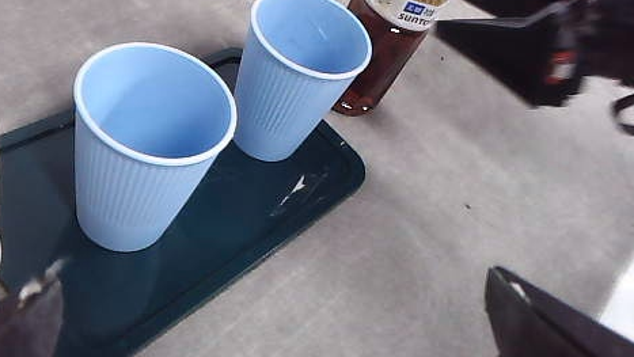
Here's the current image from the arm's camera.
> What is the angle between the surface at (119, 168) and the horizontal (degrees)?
85
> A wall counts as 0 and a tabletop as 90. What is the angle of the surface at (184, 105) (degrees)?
12
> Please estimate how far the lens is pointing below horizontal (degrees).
47
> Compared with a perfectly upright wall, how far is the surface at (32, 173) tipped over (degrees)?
88
